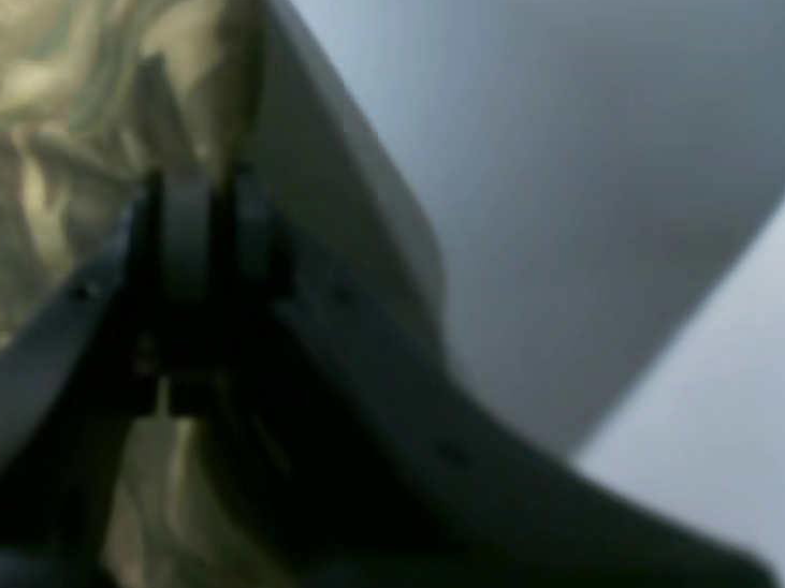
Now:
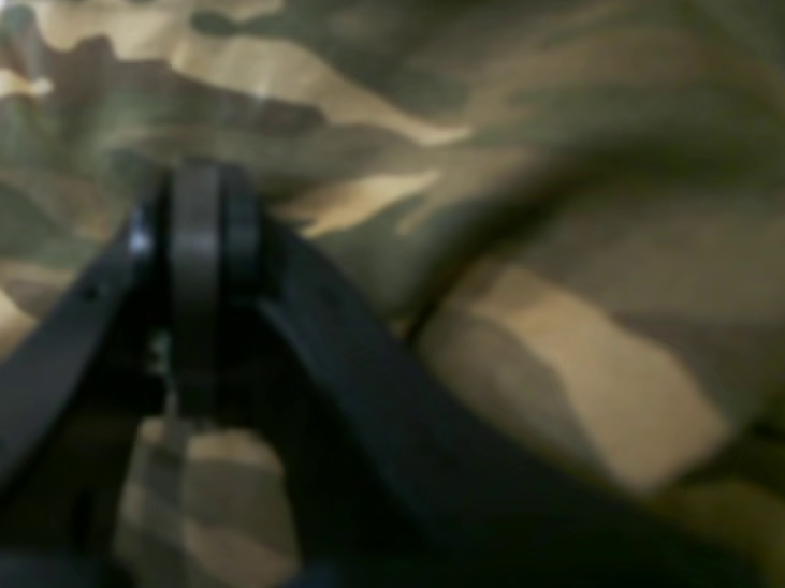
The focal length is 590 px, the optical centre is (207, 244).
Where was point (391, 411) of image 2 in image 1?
on the gripper
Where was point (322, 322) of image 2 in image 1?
on the gripper
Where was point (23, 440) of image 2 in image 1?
on the gripper
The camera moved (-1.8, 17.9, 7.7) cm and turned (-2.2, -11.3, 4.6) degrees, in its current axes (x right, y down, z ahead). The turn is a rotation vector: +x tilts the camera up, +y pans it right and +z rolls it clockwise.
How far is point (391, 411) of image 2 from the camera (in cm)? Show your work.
Same point in image 1: it moves with the camera, so can't triangulate
Depth by eye ≈ 6.3 cm
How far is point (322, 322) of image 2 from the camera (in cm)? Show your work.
Same point in image 1: it moves with the camera, so can't triangulate
Depth by eye ≈ 7.5 cm
